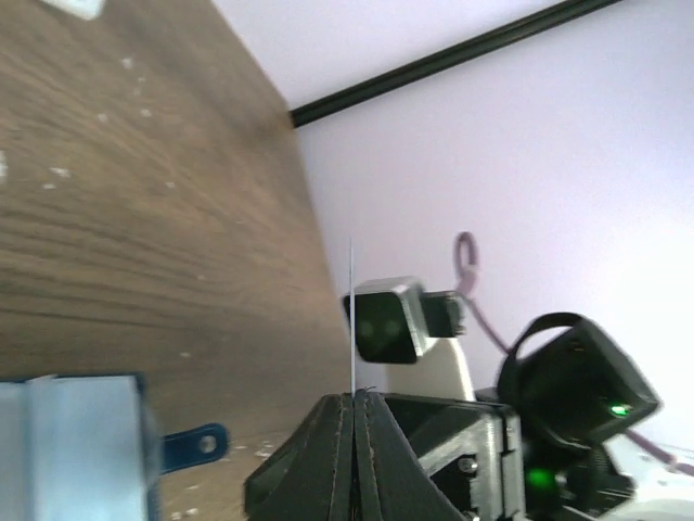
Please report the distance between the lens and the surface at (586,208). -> ~761 mm
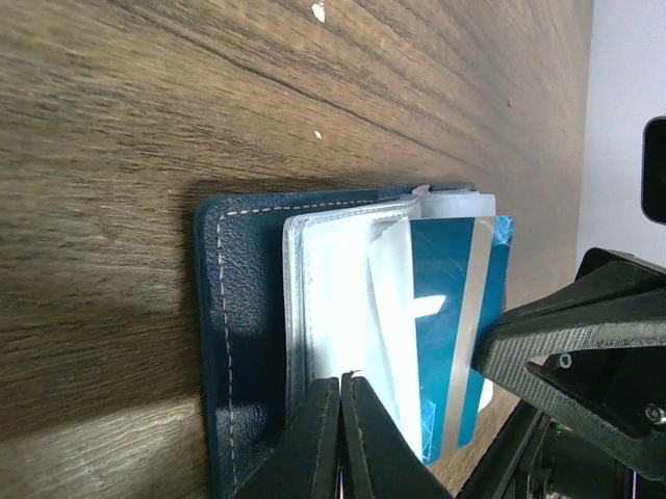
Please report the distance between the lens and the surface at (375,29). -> ~123 mm
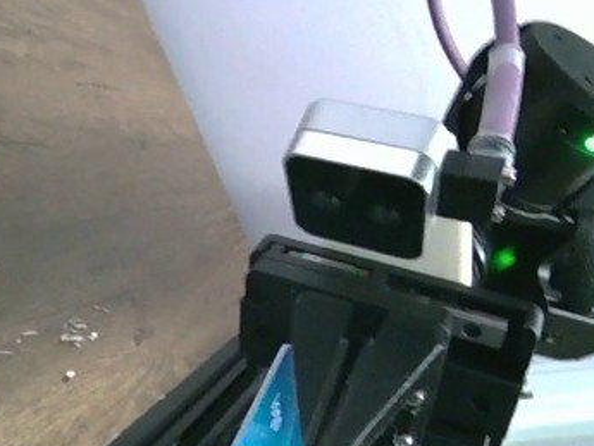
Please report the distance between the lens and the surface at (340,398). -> ~202 mm
